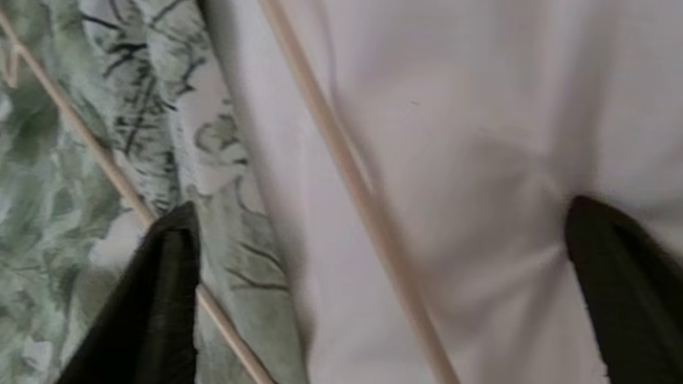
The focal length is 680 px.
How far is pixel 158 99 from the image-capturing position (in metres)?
0.19

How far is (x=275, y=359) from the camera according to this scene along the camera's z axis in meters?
0.17

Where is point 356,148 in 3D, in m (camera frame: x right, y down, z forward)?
(0.003, -0.008, 0.135)

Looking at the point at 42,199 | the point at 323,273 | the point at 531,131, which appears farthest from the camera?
the point at 42,199

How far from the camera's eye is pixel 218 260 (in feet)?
0.55

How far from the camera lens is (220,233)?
0.17 meters

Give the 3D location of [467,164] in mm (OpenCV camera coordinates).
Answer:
(21, -5, 116)

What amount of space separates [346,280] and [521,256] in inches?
1.77

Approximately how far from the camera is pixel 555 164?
0.11 metres

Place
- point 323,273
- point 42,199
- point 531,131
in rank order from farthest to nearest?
point 42,199, point 323,273, point 531,131

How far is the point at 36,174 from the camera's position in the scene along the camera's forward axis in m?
0.41

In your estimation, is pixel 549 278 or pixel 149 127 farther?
pixel 149 127

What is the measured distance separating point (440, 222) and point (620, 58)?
0.136 ft

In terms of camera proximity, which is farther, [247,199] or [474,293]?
[247,199]

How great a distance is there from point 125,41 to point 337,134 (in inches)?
3.14

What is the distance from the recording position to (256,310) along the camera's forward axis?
16.5cm

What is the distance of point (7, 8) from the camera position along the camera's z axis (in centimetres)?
35.5

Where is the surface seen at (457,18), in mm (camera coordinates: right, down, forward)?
(19, -28, 114)

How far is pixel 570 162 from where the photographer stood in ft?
0.35

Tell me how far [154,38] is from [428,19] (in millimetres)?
79

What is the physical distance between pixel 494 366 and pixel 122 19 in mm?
132

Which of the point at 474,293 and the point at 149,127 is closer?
the point at 474,293

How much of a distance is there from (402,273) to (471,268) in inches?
0.60
